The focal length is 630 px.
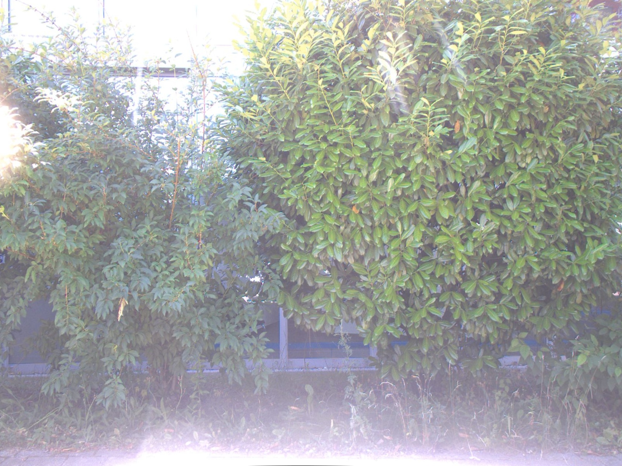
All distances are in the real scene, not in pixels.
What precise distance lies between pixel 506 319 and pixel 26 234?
3.15m

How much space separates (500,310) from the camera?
438 cm

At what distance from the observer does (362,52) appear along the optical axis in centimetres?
430

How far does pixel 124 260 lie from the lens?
3.76 m

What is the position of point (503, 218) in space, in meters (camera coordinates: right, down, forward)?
(1.28, -0.09, 4.21)

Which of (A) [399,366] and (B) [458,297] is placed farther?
(A) [399,366]

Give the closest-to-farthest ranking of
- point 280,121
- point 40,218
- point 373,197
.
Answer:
1. point 40,218
2. point 373,197
3. point 280,121

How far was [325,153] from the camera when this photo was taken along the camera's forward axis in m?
4.09

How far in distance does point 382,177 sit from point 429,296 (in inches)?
36.6

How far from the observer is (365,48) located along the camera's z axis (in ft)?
14.1

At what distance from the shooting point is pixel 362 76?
426 cm

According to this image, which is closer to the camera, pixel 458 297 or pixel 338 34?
pixel 338 34

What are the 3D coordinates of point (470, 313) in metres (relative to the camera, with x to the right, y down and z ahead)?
(1.13, 0.54, 4.45)

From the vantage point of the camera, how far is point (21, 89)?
15.0 feet

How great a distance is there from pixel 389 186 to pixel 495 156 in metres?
0.73

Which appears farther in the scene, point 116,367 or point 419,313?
point 419,313

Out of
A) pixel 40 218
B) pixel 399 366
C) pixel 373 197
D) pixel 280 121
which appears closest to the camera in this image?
pixel 40 218

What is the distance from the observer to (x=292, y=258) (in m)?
4.33

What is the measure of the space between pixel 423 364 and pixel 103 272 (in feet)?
7.90

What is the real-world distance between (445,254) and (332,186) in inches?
36.0

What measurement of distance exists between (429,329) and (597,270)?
48.6 inches

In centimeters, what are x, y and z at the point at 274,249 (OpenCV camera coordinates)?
(-29, 12, 488)

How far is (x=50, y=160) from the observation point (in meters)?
3.67
